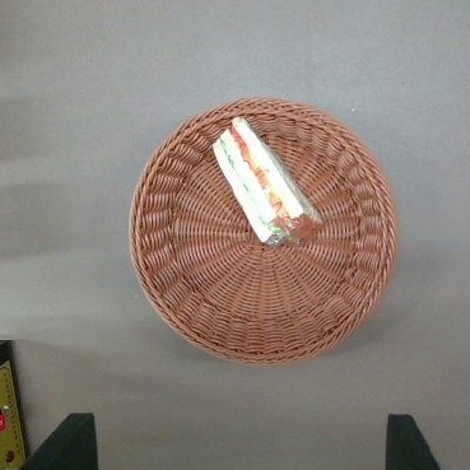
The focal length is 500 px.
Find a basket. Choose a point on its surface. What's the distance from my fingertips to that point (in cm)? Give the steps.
Where the fingertips would meet: at (245, 422), depth ≈ 16.3 cm
Basket: at (203, 321), depth ≈ 58.0 cm
Forward = object depth − fingertip depth = 58.0 − 16.3 = 41.7 cm
Right of the fingertips ≈ -8.1 cm
Down from the fingertips ≈ 1.5 cm
Straight-line distance = √(forward² + right² + down²) = √(41.7² + (-8.1)² + 1.5²) = 42.5 cm
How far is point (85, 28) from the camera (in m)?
0.556
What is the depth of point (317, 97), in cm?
56.1
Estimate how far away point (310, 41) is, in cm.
55.0
